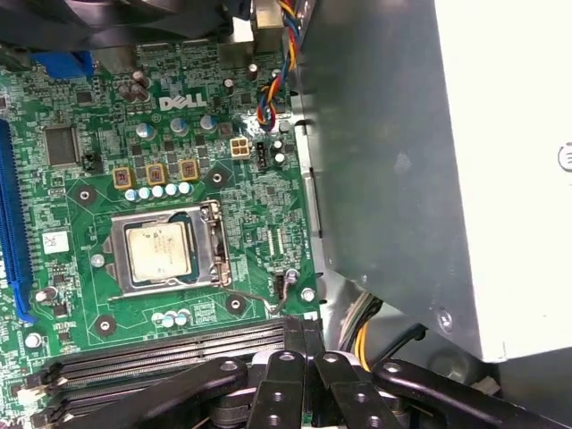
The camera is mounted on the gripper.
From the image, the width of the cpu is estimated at 0.034 meters.
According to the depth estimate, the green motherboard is 0.201 meters from the camera.
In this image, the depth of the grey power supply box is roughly 0.085 meters.
